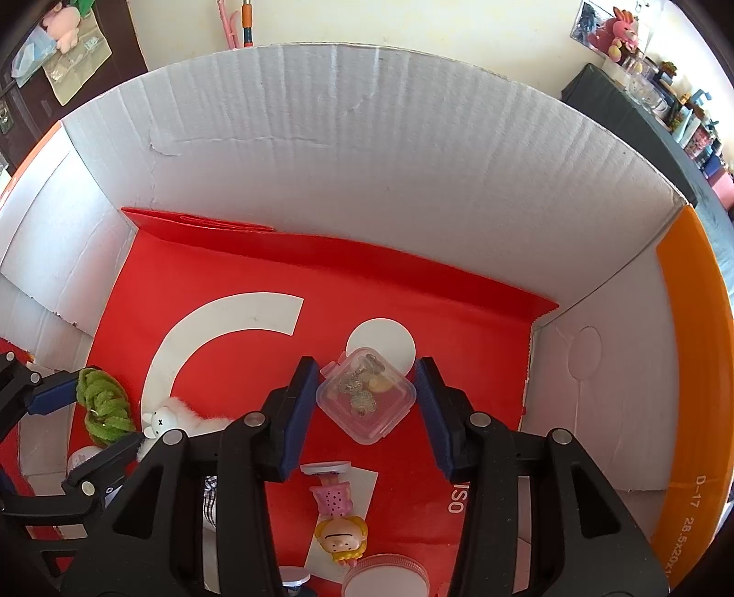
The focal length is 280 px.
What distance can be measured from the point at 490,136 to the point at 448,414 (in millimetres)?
82

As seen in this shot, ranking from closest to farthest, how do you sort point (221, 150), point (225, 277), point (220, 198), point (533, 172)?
point (533, 172) < point (221, 150) < point (220, 198) < point (225, 277)

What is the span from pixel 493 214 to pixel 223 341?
5.18 inches

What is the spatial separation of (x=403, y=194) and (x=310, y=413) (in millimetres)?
84

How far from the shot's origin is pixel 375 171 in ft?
0.281

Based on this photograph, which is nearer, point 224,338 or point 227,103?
point 227,103

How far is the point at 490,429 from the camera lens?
2.79 inches

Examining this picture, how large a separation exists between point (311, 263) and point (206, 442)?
94mm

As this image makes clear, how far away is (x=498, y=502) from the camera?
1.77 inches

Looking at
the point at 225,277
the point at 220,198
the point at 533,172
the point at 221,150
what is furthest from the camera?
the point at 225,277

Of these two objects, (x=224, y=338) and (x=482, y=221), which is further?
(x=224, y=338)

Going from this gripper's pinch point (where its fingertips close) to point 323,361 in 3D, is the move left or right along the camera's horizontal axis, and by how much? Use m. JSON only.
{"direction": "left", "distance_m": 0.020}

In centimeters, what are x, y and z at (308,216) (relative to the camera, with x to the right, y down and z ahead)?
(-2.3, -3.1, 11.2)

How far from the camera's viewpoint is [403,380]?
0.110 meters

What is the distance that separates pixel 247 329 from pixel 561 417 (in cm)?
15.2

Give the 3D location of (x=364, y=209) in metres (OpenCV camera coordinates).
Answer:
(0.000, -0.031, 0.102)

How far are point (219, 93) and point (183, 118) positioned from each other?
0.073ft

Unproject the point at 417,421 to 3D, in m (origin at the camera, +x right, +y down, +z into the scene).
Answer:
(0.024, 0.058, 0.117)

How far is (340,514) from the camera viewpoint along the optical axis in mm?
89

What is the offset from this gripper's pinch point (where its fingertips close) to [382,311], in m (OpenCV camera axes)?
(0.008, -0.028, 0.006)

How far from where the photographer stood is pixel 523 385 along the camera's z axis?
0.121 metres

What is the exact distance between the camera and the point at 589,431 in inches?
2.82

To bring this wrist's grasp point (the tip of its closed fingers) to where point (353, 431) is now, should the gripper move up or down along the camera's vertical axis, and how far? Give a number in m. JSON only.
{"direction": "down", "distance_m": 0.021}

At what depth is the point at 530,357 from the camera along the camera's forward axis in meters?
0.126

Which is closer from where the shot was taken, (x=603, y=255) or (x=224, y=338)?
(x=603, y=255)

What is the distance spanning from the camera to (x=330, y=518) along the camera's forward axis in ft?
0.291

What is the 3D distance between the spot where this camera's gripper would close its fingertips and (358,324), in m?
0.022
